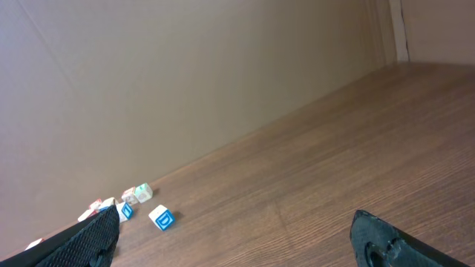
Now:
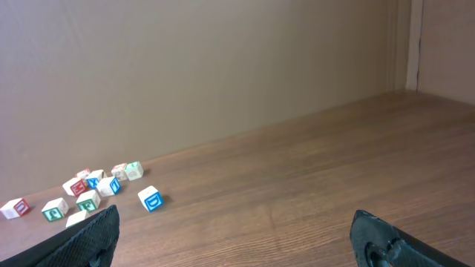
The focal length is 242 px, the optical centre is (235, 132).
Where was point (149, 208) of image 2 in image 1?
[162, 227]
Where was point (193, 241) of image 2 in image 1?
[207, 253]
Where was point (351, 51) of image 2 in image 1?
[334, 35]
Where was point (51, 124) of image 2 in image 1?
[57, 162]
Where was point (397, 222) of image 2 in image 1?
[406, 199]
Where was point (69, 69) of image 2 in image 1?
[64, 106]
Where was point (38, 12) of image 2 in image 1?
[25, 58]
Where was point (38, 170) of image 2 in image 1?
[53, 209]
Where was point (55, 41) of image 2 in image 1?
[46, 83]
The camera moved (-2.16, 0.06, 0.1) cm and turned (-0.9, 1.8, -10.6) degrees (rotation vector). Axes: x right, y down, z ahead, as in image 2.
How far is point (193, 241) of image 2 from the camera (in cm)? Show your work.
Same point in image 1: (207, 253)
Lens distortion: small
Corrected for the turn = (207, 253) rotated by (0.9, -1.8, 10.6) degrees = (178, 241)
Disparity in x = 178 - 193 = -15 px
Pixels from centre = 178 - 235 = -57 px
Depth = (focal length · move right - pixels from centre · move ahead) / disparity = (242 · (-2.16) - (-57) · 0.1) / (-15) = (-522.72 - (-5.7)) / (-15) = -517.02 / (-15) = 34.5 cm
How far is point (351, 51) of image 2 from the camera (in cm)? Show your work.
Same point in image 1: (334, 35)
Lens distortion: small
Corrected for the turn = (334, 35) rotated by (0.9, -1.8, 10.6) degrees = (342, 51)
Disparity in x = 342 - 351 = -9 px, too small to triangulate
Depth by eye ≈ 62.2 cm
